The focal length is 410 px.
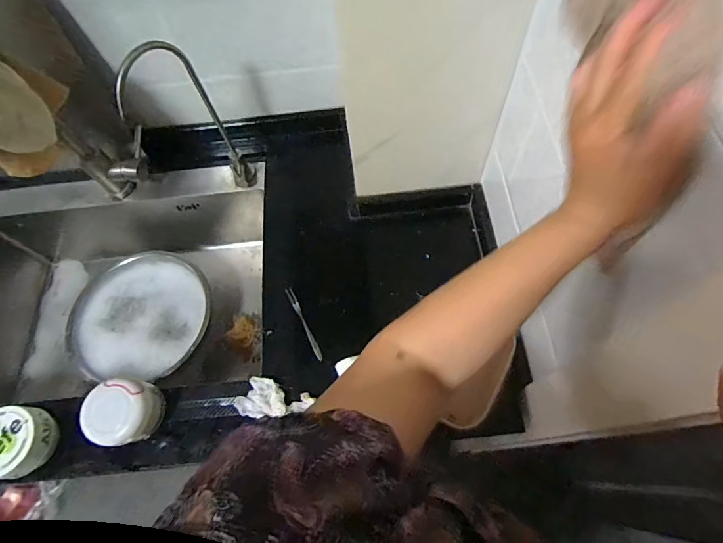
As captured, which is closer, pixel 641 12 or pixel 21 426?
pixel 641 12

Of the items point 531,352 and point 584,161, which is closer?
point 584,161

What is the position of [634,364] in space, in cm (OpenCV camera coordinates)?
(21.3, 7.2, 31.4)

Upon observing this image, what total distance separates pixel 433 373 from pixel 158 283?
0.671 metres

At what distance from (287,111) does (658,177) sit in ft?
2.141

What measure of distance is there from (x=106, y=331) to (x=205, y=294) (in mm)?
197

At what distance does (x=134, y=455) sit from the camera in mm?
656

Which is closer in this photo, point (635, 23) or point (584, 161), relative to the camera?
point (635, 23)

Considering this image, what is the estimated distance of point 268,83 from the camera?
731 mm

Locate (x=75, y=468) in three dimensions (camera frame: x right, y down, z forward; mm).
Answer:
(-407, 281, 596)

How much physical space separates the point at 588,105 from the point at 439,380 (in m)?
0.231

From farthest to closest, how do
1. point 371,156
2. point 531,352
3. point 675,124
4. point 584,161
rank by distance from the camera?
point 371,156
point 531,352
point 584,161
point 675,124

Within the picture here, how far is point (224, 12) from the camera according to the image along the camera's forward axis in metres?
0.656

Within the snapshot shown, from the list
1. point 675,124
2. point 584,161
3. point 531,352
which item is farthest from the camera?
point 531,352

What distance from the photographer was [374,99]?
1.796ft

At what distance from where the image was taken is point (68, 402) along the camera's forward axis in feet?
2.028

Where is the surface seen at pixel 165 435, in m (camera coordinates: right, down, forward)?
(-0.322, 0.271, 0.686)

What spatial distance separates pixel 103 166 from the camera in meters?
0.751

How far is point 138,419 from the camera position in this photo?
1.837ft

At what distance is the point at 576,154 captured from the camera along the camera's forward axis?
0.917 ft

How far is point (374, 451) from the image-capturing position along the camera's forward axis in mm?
248

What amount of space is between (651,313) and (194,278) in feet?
2.397

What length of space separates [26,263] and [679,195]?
3.790 ft
